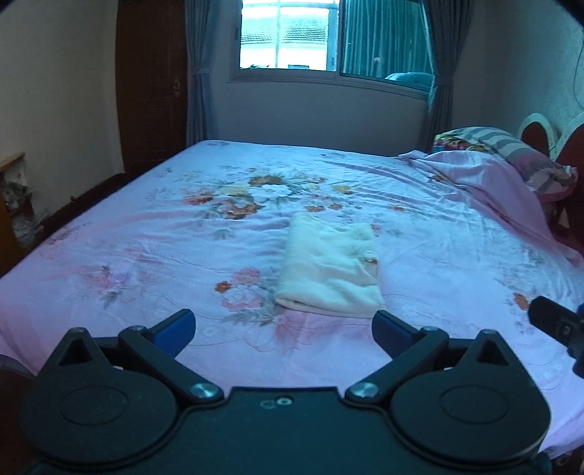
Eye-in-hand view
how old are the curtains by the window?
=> can't tell from the photo
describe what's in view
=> A bedroom with a folded white cloth on a bed covered in a floral sheet, a curtained window and a dark door behind it, and black gripper parts in the foreground.
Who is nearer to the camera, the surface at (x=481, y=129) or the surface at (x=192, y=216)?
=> The surface at (x=192, y=216), it seems.
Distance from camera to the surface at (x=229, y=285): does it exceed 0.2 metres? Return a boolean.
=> True
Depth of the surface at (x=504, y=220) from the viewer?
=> Looks like 0.778 metres.
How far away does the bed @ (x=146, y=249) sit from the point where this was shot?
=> The bed @ (x=146, y=249) sits about 0.578 metres away.
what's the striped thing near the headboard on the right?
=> looks like a pillow
